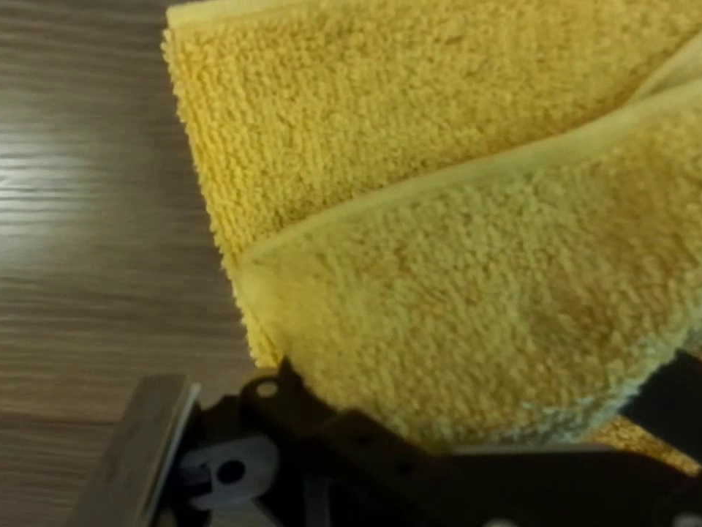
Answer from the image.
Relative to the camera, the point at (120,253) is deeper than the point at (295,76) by 29 millimeters.
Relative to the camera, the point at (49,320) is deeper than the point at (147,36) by 39 millimeters.
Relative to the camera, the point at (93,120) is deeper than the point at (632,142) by 27 millimeters.
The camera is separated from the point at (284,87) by 139 millimeters.
